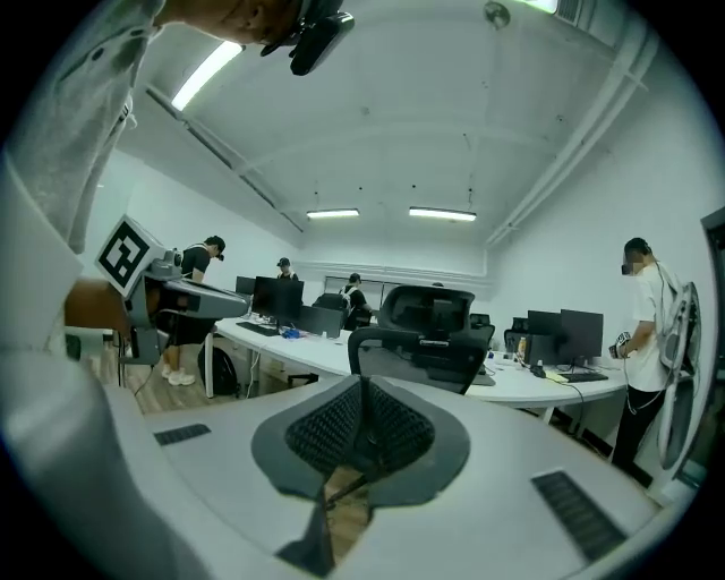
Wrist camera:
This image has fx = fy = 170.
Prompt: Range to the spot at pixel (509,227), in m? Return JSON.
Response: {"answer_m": 2.586}

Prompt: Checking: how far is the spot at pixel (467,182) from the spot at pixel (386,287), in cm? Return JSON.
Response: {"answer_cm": 310.3}

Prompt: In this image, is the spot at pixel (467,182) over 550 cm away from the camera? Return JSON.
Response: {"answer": false}

